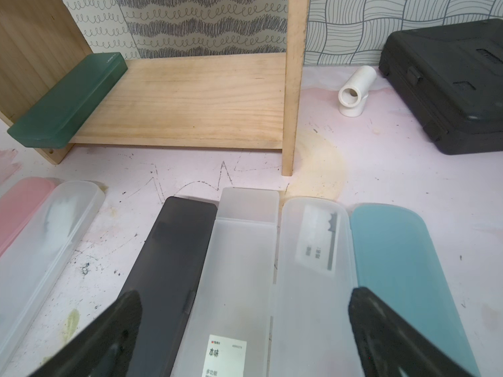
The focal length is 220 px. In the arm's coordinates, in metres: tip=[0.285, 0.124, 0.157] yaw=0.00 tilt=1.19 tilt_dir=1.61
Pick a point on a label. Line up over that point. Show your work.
Label: pixel (224, 356)
Where the gripper would land: (258, 343)
Gap right in the image ≈ -0.027 m
Gap up in the image ≈ -0.009 m
Image right, in the arm's axes = (cos(yaw), sin(yaw)) = (cos(0.00), sin(0.00)) = (1.000, 0.000)
Image up, in the arm's axes = (-sin(yaw), cos(yaw)) = (0.000, 1.000)
Move = gap right × image right + gap up × image up = -0.027 × (1.000, 0.000) + (-0.009) × (0.000, 1.000) = (-0.027, -0.009) m
Target = tip + move = (0.285, 0.124) + (-0.027, -0.009) = (0.258, 0.115) m
Distance to move = √((-0.027)² + (-0.009)²) = 0.028 m
Lined up before the move (within 0.02 m)? 0.028 ≥ 0.02, so no
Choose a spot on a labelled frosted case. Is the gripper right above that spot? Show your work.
Labelled frosted case: pixel (313, 348)
Where the gripper would land: (258, 343)
Gap right in the image ≈ 0.046 m
Gap up in the image ≈ -0.003 m
Image right, in the arm's axes = (cos(yaw), sin(yaw)) = (cos(0.00), sin(0.00)) = (1.000, 0.000)
Image up, in the arm's axes = (-sin(yaw), cos(yaw)) = (0.000, 1.000)
Move = gap right × image right + gap up × image up = 0.046 × (1.000, 0.000) + (-0.003) × (0.000, 1.000) = (0.046, -0.003) m
Target = tip + move = (0.285, 0.124) + (0.046, -0.003) = (0.331, 0.121) m
Distance to move = √(0.046² + (-0.003)²) = 0.046 m
Lined up (within 0.02 m)? 0.046 ≥ 0.02, so no
